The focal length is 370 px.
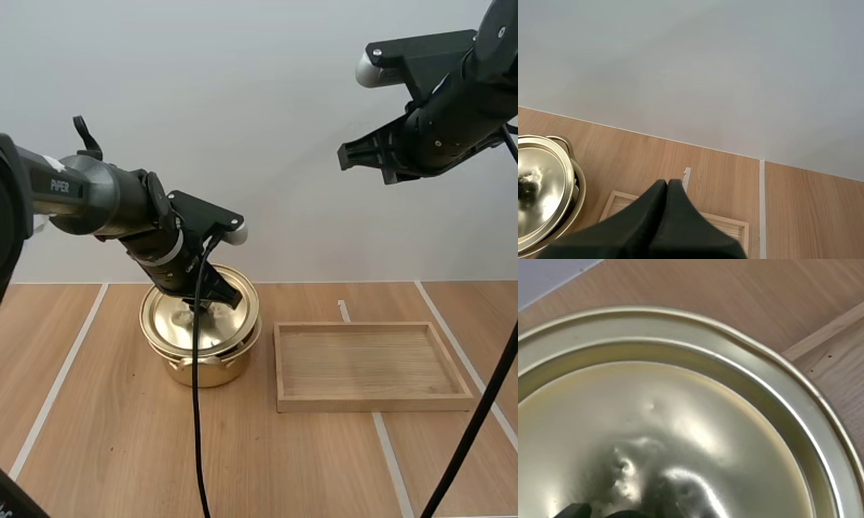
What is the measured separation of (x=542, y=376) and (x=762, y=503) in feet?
0.314

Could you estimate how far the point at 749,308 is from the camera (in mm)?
272

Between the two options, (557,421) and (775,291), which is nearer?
(557,421)

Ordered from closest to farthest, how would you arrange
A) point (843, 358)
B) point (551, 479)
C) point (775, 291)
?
point (551, 479) < point (843, 358) < point (775, 291)

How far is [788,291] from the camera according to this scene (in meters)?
0.276

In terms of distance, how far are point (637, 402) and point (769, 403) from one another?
49 millimetres

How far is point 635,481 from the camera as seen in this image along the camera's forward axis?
0.136 m

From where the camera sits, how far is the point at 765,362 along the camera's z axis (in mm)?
139

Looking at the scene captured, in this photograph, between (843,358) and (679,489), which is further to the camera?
(843,358)

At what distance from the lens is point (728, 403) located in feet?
0.470

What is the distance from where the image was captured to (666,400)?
14.2 cm

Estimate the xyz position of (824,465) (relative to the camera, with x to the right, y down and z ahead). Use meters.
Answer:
(0.047, 0.027, 0.134)

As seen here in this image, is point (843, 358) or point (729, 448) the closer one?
point (729, 448)

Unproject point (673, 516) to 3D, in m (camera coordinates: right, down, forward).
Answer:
(-0.005, 0.039, 0.111)

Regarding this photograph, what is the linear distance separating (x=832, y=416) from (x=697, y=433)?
48mm

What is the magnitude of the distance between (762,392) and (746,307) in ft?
0.479

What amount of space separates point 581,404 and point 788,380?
0.077 metres

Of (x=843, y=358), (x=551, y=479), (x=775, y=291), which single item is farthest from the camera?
(x=775, y=291)

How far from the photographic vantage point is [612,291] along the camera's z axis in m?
0.284

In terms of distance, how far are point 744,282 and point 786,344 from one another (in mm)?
57

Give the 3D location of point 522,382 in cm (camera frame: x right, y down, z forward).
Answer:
(-6.3, -0.2, 13.6)

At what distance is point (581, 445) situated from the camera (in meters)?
0.138

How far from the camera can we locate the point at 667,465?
0.138 metres
